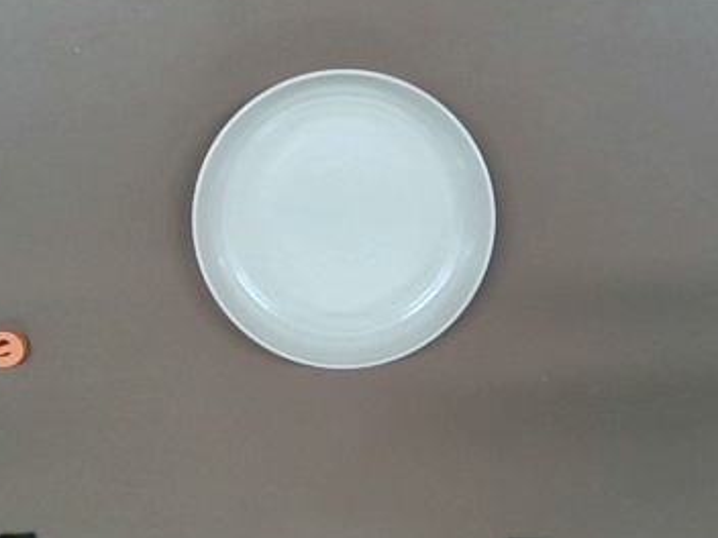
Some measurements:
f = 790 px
Please tell me the depth of the spot at (455, 361) as seen from the camera. Answer in a sentence. -> Measured from the camera, the spot at (455, 361) is 565 mm away.
How far off is the spot at (166, 86) from whoever took this picture? Answer in a sentence. -> Seen from the camera, the spot at (166, 86) lies at a depth of 519 mm.
What's the distance from my viewpoint to the spot at (329, 217)? Tell me briefly. -> The depth of the spot at (329, 217) is 536 mm.
In this picture, how far from the camera is the spot at (309, 206)? Answer in a sentence. -> The image puts the spot at (309, 206) at a depth of 534 mm.
Would the spot at (327, 109) be more than 1000 mm from the camera in this shot? Return a boolean. -> false
Is the spot at (170, 265) in excess of 250 mm from the lens? Return a boolean. -> true
The spot at (309, 206) from the spot at (170, 265), distance? Answer in a sentence. -> The segment joining the spot at (309, 206) and the spot at (170, 265) has a length of 105 mm.
